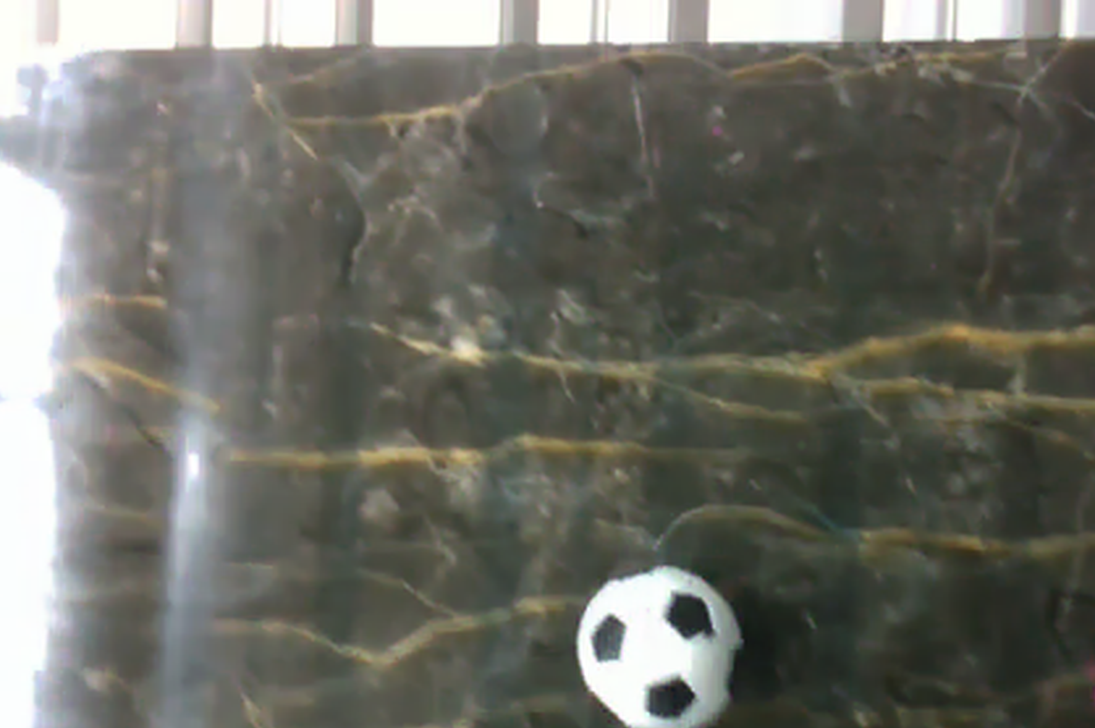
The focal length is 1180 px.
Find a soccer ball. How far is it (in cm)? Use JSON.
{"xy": [656, 627], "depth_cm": 24.8}
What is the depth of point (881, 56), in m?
0.270
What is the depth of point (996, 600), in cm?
26.9
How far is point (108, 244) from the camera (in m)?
0.291
